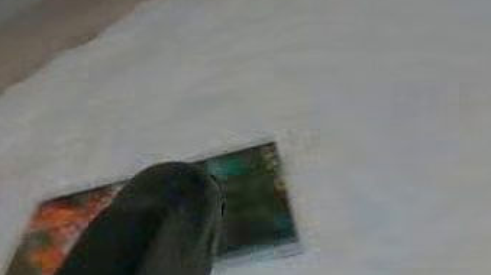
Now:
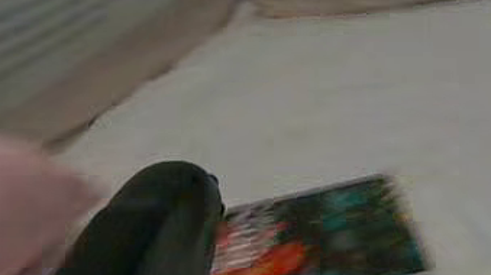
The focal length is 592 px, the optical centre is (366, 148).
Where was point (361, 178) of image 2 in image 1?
[245, 145]
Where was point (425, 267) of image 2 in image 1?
[297, 236]
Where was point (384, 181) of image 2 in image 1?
[271, 148]
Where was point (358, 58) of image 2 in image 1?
[280, 22]
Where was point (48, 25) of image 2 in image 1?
out of view
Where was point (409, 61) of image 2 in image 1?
[330, 24]
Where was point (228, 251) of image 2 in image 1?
hidden
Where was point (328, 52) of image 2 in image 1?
[251, 17]
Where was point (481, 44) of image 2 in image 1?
[406, 4]
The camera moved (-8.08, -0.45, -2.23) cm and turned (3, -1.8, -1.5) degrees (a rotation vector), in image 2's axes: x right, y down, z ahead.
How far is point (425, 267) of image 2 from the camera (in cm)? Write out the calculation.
Same point in image 1: (297, 236)
Lens distortion: small
Without the rotation = (297, 236) rotated by (-3, 1.8, 1.5) degrees = (313, 266)
Disparity in x = 313 − 425 = -112 px
Pixels from centre = 313 − 366 = -53 px
Depth = (focal length × move right − pixels from centre × move ahead) ÷ disparity = (592 × (-8.08) − (-53) × (-2.23)) ÷ (-112) = (-4783.36 − 118.19) ÷ (-112) = -4901.55 ÷ (-112) = 43.8 cm
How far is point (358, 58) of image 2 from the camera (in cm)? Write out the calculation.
Same point in image 1: (280, 22)
Lens distortion: small
Without the rotation = (280, 22) rotated by (-3, 1.8, 1.5) degrees = (303, 53)
Disparity in x = 303 − 358 = -55 px
Pixels from centre = 303 − 366 = -63 px
Depth = (focal length × move right − pixels from centre × move ahead) ÷ disparity = (592 × (-8.08) − (-63) × (-2.23)) ÷ (-55) = (-4783.36 − 140.49) ÷ (-55) = -4923.85 ÷ (-55) = 89.5 cm
